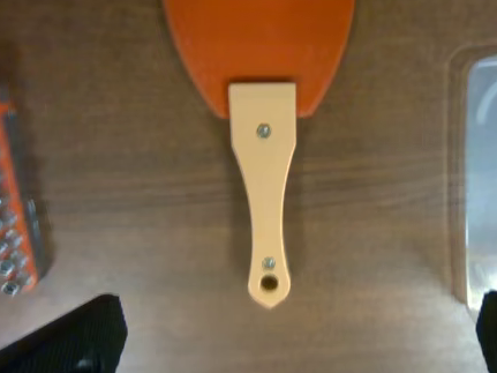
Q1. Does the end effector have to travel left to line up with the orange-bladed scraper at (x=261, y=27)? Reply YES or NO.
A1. YES

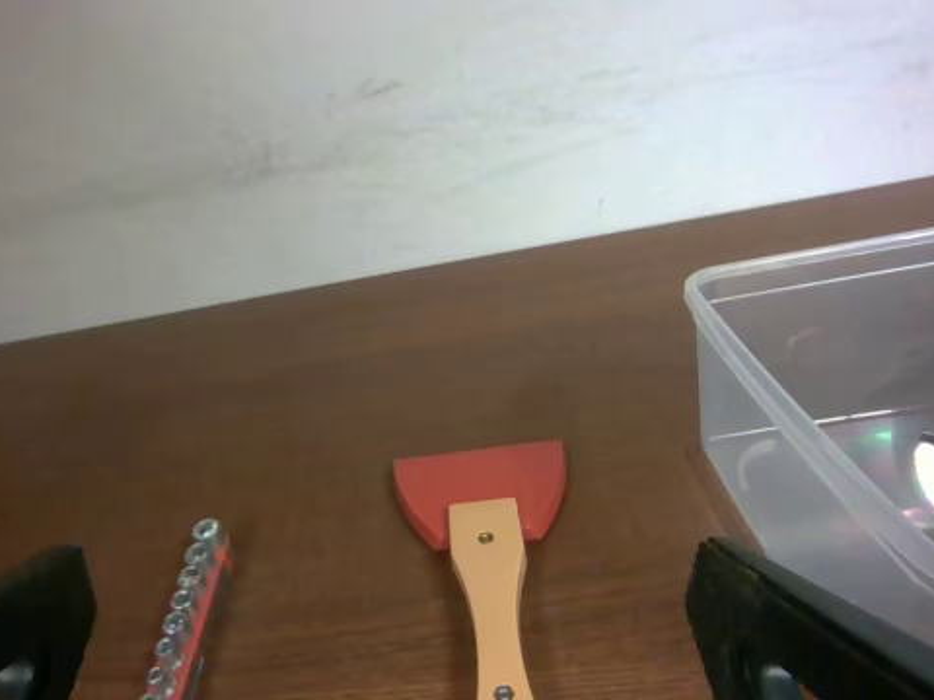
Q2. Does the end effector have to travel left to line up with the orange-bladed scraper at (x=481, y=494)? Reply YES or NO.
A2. NO

